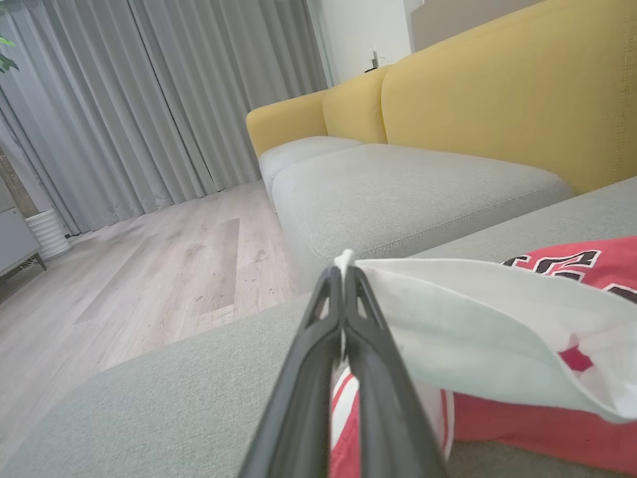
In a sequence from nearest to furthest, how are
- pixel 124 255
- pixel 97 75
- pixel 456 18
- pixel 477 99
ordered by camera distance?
pixel 477 99 → pixel 456 18 → pixel 124 255 → pixel 97 75

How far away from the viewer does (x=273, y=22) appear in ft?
10.447

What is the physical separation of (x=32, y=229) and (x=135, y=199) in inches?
38.67

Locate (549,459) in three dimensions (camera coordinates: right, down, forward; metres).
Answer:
(0.121, 0.116, 0.151)

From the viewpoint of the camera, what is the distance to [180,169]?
11.217 feet

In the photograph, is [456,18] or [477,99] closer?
[477,99]

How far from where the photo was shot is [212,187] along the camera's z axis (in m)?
3.538

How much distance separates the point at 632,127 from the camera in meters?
0.535

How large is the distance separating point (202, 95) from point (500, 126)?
10.243 feet

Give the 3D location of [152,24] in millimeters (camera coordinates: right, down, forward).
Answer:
(-1483, -1915, 3003)

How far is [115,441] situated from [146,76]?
11.787ft

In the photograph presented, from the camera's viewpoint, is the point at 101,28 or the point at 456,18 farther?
the point at 101,28

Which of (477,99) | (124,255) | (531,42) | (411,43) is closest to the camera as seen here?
(531,42)

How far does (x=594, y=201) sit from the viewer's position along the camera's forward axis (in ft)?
1.332

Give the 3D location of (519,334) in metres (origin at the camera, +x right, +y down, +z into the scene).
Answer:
(0.064, 0.031, 0.097)

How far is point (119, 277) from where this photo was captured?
1.823 meters

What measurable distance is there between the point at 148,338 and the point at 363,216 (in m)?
0.941

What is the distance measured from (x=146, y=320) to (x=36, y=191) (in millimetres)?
2758

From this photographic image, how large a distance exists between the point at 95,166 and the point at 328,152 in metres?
2.796

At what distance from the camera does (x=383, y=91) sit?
1.480 m

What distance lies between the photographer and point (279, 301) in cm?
114.1

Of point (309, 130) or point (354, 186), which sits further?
point (309, 130)

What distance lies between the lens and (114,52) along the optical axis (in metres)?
3.013
